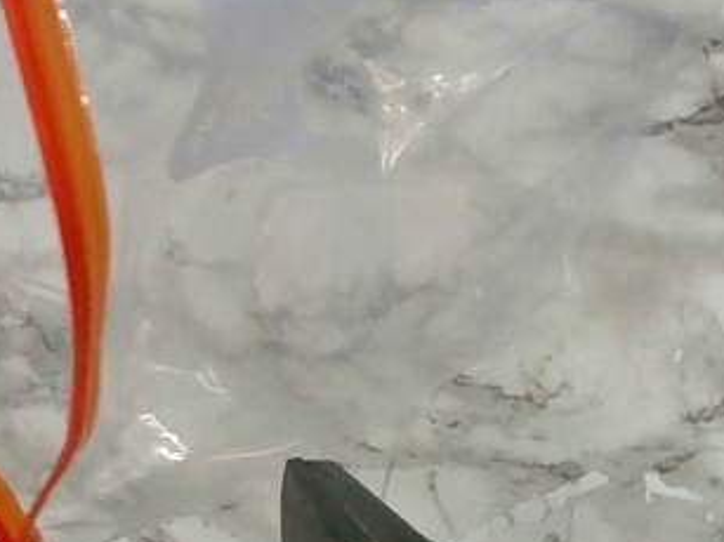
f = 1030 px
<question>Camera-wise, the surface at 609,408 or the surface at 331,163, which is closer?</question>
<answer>Of the surface at 609,408 and the surface at 331,163, the camera is closer to the surface at 609,408.</answer>
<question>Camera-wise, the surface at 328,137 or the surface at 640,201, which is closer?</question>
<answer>Of the surface at 328,137 and the surface at 640,201, the camera is closer to the surface at 640,201.</answer>
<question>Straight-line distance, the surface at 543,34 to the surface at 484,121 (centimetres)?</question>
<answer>The distance from the surface at 543,34 to the surface at 484,121 is 3.8 centimeters.</answer>
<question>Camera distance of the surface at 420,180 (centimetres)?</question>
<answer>The estimated depth of the surface at 420,180 from the camera is 42.4 centimeters.</answer>
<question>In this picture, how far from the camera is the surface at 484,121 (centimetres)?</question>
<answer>Measured from the camera, the surface at 484,121 is 41.9 centimeters away.</answer>
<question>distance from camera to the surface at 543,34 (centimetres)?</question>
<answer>From the lens, the surface at 543,34 is about 41.8 centimeters away.</answer>
